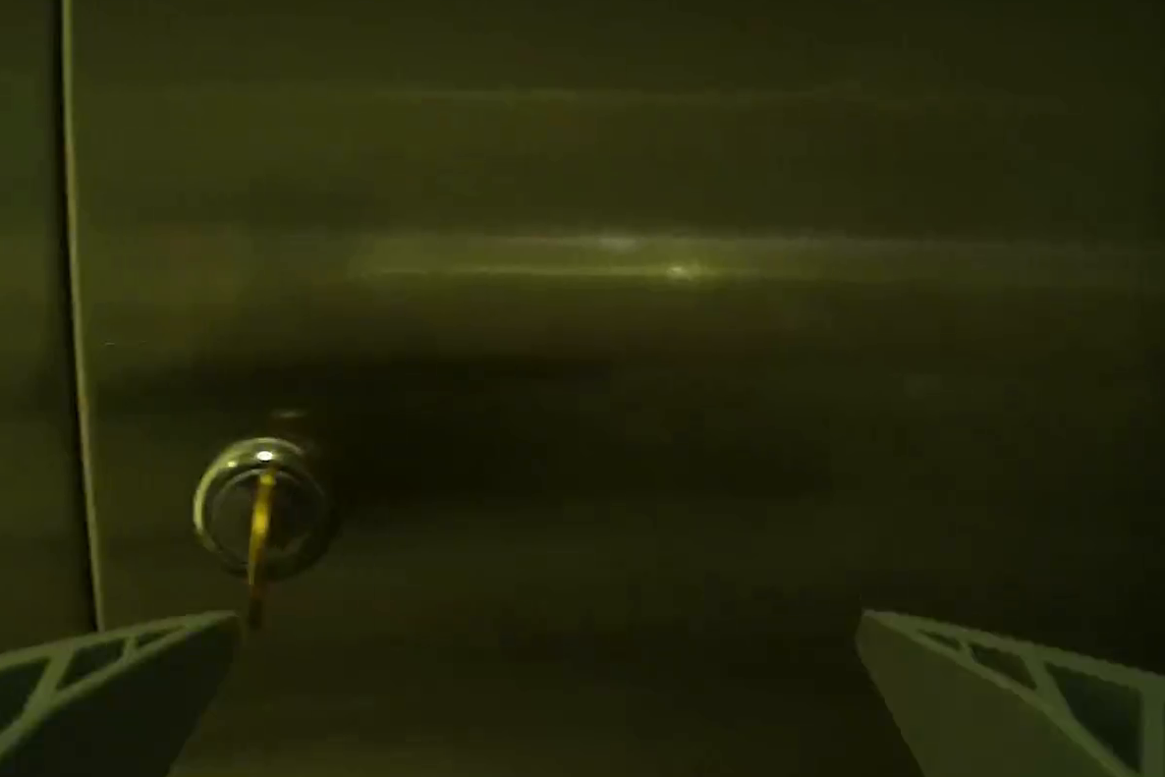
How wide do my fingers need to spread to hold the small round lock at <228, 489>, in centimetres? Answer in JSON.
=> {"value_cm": 2.1}
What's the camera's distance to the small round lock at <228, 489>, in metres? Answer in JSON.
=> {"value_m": 0.141}
